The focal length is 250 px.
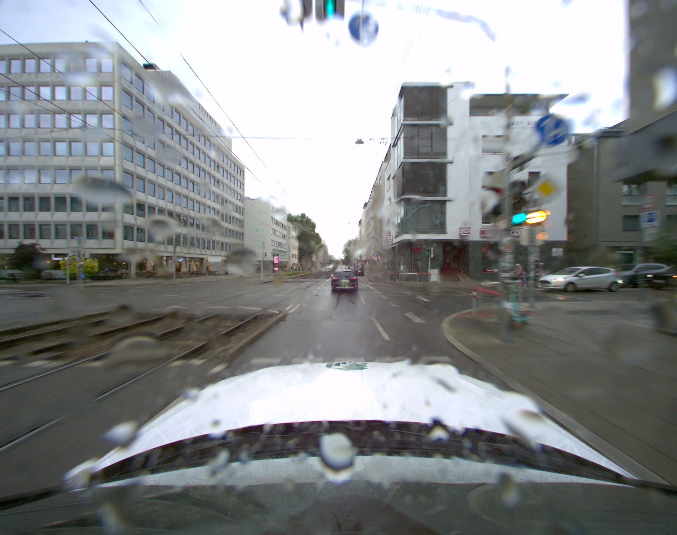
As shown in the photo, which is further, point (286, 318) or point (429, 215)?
point (429, 215)

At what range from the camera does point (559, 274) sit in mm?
14941

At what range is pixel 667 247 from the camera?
185 inches

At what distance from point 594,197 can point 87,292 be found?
4361 cm

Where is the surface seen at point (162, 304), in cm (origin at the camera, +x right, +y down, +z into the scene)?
(-799, 169, 1117)

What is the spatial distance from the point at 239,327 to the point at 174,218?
42283mm

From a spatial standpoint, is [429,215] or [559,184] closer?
[559,184]

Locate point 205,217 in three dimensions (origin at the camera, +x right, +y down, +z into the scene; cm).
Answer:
(-2698, -945, 4970)

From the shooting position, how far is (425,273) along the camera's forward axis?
75.5 feet

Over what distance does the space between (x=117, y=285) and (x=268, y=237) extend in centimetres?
4379

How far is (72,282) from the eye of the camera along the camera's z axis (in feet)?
89.6

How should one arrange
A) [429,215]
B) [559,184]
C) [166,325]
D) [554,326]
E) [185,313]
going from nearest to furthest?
[559,184]
[554,326]
[166,325]
[185,313]
[429,215]

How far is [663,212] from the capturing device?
30.1 ft

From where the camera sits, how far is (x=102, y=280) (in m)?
31.9

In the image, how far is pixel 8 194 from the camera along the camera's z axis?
30.6 metres

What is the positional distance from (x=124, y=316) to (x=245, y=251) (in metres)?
63.6

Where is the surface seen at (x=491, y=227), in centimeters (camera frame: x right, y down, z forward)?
(1344, -343, 2289)

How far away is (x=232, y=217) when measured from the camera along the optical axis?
61578 millimetres

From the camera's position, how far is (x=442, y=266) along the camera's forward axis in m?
22.4

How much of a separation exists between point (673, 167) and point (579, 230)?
25278 mm

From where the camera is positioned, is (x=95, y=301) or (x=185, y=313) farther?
(x=95, y=301)

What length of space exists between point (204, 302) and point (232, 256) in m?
53.4

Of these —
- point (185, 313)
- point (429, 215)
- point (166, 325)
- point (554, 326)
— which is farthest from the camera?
point (429, 215)
